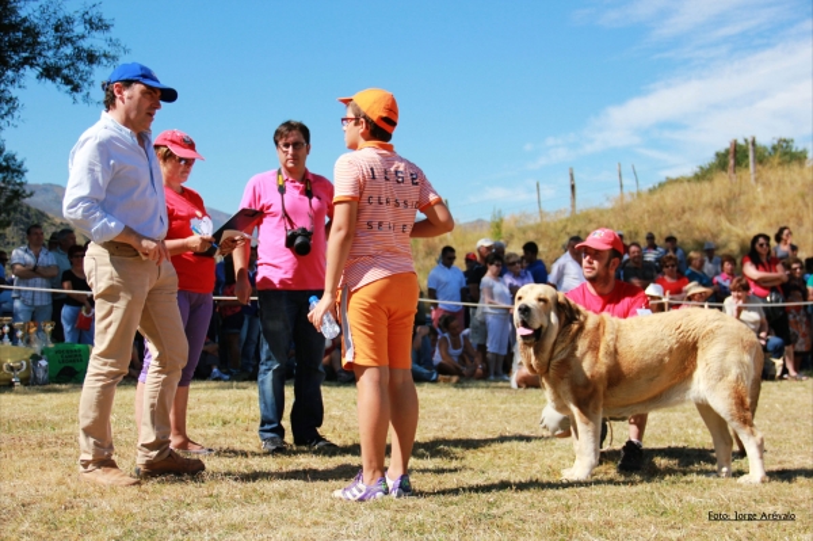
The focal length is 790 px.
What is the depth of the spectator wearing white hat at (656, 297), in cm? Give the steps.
Edge pixels: (653, 282), (656, 312)
Actual size: about 28.3 cm
Apparent size = sqrt((656 - 653)^2 + (312 - 282)^2) = 30 px
Depth = focal length * actual size / apparent size = 790 * 28.3 / 30 = 745.2 cm
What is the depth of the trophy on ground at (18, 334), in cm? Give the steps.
Edge pixels: (19, 322), (19, 345)
Actual size: about 30.8 cm
Apparent size = 345 - 322 = 23 px
Depth = focal length * actual size / apparent size = 790 * 30.8 / 23 = 1057.9 cm
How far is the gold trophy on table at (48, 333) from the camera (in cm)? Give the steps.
Edge pixels: (47, 321), (51, 345)
Actual size: about 32.9 cm
Apparent size = sqrt((51 - 47)^2 + (345 - 321)^2) = 24 px
Depth = focal length * actual size / apparent size = 790 * 32.9 / 24 = 1083.0 cm
